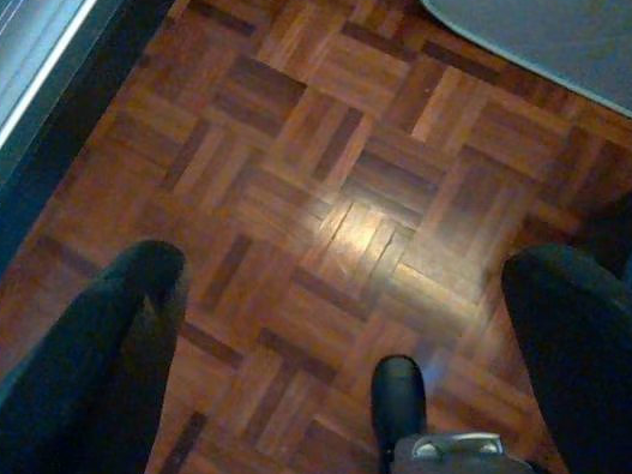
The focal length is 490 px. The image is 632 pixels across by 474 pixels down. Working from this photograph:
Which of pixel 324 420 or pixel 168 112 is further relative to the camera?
pixel 168 112

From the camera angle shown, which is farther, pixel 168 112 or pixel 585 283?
pixel 168 112

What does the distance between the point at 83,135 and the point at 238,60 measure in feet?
0.835

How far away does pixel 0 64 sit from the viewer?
2.013 feet

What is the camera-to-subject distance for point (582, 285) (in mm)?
80

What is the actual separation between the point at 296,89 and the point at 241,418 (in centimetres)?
47.0

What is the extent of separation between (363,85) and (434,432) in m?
0.489

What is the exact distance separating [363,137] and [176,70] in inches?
11.88

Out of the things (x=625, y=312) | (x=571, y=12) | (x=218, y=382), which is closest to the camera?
(x=625, y=312)

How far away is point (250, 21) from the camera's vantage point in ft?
2.441

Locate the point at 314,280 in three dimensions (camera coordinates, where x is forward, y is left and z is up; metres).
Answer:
(0.675, 0.002, -0.059)

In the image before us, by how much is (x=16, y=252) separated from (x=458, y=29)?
2.358 ft

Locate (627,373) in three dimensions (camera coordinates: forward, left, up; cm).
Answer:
(6.6, -4.2, -1.9)

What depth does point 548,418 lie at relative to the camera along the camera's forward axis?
87 mm

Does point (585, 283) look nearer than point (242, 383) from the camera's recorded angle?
Yes

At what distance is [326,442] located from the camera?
25.21 inches

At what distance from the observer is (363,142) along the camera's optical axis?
703 millimetres

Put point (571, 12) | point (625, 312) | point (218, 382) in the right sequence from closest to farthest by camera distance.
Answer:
1. point (625, 312)
2. point (571, 12)
3. point (218, 382)

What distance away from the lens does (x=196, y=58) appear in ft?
2.426

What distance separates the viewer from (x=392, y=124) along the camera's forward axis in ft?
2.311

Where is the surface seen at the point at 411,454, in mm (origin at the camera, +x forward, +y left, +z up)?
(425, -83, -189)

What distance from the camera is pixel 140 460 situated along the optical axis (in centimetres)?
7.9

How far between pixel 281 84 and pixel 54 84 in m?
0.306
